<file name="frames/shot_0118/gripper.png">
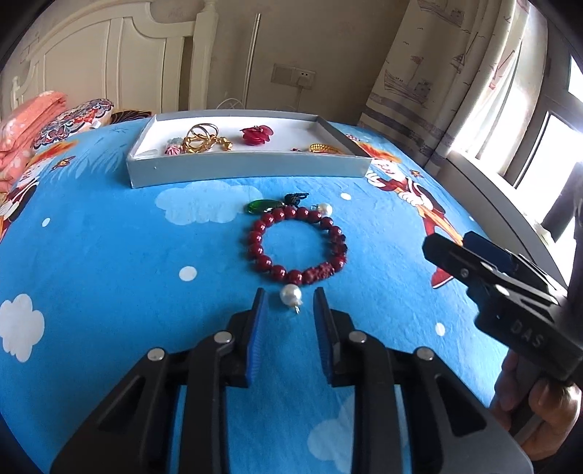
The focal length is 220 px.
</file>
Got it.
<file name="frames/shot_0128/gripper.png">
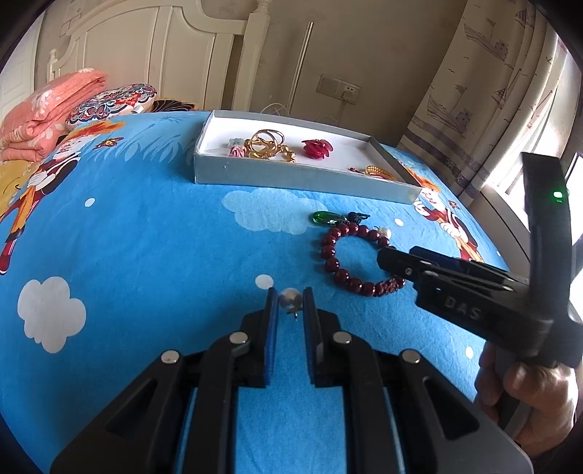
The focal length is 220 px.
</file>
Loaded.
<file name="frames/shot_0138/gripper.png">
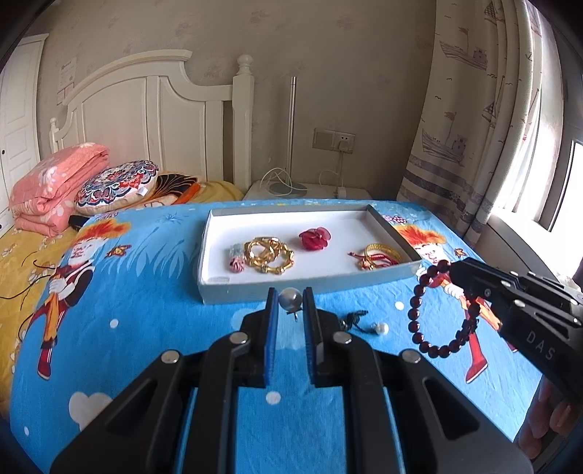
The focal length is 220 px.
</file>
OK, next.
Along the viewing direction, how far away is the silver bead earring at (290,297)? About 12.0 cm
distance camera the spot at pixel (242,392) About 15.5 cm
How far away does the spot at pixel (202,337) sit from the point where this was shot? About 19.4 cm
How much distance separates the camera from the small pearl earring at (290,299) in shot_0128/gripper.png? About 12.0 cm
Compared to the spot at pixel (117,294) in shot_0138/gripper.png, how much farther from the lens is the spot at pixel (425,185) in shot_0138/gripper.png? About 40.8 cm
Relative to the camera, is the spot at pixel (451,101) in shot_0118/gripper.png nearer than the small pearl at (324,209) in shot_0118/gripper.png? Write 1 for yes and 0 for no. 0
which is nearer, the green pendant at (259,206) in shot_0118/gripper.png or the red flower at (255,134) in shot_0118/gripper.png The green pendant
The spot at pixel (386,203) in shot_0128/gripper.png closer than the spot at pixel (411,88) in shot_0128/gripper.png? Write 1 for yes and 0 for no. 1
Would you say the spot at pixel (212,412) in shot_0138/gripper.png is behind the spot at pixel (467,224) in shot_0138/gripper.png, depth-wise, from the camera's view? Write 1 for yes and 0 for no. 0
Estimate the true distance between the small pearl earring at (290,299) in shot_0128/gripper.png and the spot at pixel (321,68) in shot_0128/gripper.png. About 93.9 cm
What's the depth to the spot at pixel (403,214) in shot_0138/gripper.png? About 46.6 cm
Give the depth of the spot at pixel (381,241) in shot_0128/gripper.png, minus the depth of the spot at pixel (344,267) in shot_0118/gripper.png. 2.7 cm
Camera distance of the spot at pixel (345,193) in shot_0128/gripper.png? About 25.1 cm
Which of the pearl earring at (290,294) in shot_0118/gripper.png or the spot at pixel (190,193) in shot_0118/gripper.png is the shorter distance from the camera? The pearl earring at (290,294) in shot_0118/gripper.png
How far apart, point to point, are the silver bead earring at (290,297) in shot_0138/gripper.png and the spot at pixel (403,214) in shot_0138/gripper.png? About 44.1 cm
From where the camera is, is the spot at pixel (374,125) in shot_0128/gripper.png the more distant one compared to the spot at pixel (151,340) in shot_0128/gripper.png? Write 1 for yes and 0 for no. 1
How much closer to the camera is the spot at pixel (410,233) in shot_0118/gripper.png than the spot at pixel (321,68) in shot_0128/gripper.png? 48.0 cm
